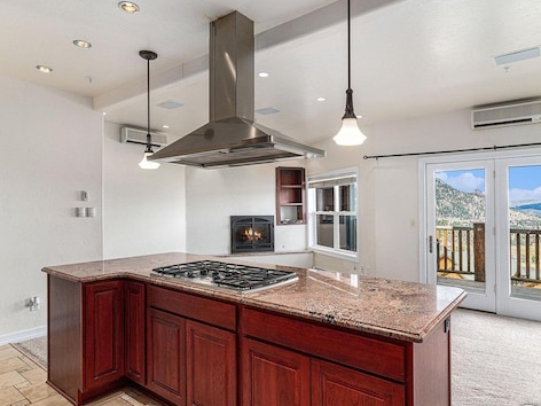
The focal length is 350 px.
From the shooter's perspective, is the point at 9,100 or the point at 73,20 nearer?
the point at 73,20

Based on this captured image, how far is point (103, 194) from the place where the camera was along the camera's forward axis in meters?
4.92

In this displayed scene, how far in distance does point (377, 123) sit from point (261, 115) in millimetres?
1809

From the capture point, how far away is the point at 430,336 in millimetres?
1445

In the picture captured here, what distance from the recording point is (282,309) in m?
1.61

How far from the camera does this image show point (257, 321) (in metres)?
1.76

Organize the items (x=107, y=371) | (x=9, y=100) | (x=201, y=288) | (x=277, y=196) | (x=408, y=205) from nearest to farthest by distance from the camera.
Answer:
(x=201, y=288) < (x=107, y=371) < (x=9, y=100) < (x=408, y=205) < (x=277, y=196)

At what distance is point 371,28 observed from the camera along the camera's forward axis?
2.52 meters

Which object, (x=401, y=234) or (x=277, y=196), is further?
(x=277, y=196)

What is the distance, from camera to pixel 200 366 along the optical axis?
2.04 m

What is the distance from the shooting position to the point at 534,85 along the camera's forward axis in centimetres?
360

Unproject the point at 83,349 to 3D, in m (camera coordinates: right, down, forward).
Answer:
(-1.27, 1.00, 2.38)

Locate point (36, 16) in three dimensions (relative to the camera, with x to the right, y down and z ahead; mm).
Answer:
(-1635, -1298, 2574)

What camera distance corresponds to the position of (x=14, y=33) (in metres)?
2.82

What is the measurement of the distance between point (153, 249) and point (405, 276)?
385 cm

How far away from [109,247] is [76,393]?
2762mm

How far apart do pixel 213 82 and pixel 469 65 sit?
2.31 m

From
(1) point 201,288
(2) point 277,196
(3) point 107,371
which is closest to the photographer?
(1) point 201,288

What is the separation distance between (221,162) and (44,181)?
92.4 inches

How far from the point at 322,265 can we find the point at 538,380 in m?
4.21

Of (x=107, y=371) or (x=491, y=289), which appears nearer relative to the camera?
(x=107, y=371)

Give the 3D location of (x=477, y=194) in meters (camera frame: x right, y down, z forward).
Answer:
(2.74, -0.11, 4.51)

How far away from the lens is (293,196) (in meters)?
7.17
